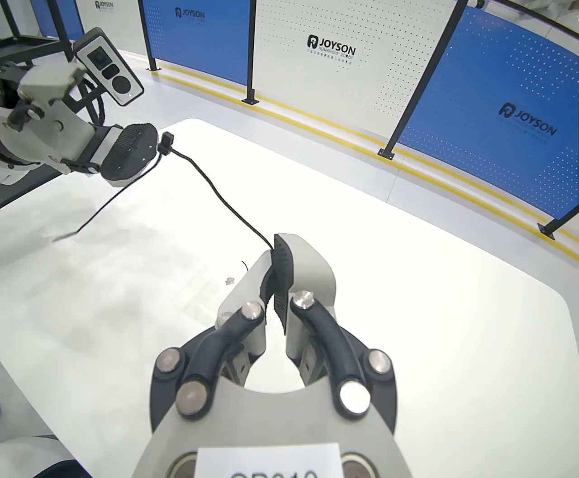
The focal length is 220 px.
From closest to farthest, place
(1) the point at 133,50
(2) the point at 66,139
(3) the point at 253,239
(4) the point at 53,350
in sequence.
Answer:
(2) the point at 66,139 < (4) the point at 53,350 < (3) the point at 253,239 < (1) the point at 133,50

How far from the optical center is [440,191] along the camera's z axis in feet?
5.59

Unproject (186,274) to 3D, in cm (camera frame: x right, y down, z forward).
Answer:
(-13.7, 6.0, 31.8)

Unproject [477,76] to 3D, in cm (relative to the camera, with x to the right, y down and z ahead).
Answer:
(119.9, -95.9, 122.5)

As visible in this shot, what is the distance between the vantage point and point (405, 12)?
1.16 metres

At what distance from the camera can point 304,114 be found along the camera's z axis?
1871 mm

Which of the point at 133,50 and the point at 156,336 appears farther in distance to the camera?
the point at 133,50

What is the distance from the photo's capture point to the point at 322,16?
1.31 metres

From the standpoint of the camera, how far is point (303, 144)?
173.0 centimetres

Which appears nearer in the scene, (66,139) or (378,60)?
(66,139)

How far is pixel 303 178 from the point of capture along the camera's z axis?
19.39 inches

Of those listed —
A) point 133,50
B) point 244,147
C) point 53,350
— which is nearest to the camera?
point 53,350

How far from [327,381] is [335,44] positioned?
188.0 cm

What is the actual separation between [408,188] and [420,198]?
12.1cm

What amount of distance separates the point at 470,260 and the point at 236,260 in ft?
1.45

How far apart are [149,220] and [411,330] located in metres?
0.44

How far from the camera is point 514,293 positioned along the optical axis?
1.216 ft

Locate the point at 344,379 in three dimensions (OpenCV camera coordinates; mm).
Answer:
(18, 41, 61)

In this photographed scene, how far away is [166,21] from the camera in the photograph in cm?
164.2

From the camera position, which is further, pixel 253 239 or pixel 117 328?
pixel 253 239

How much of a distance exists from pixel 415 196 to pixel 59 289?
1.89 meters

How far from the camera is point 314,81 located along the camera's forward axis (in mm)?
1614

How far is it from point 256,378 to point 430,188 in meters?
1.96
